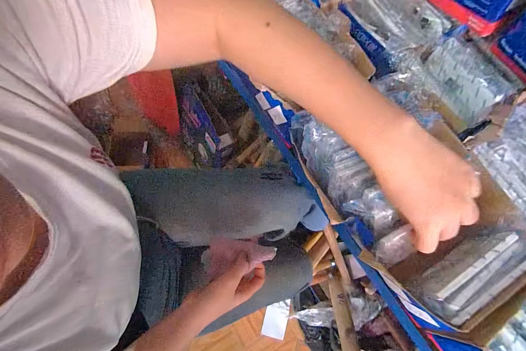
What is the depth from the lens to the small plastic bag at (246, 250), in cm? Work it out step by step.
Edge pixels: (202, 262), (276, 250)
Actual size across the line of sight ≈ 11.9 cm
Size in pixels = sqrt((276 - 202)^2 + (262 - 250)^2) = 75 px
Focal length ≈ 250 px
Distance from the camera = focal length * actual size / size in pixels = 250 * 11.9 / 75 = 39.7 cm
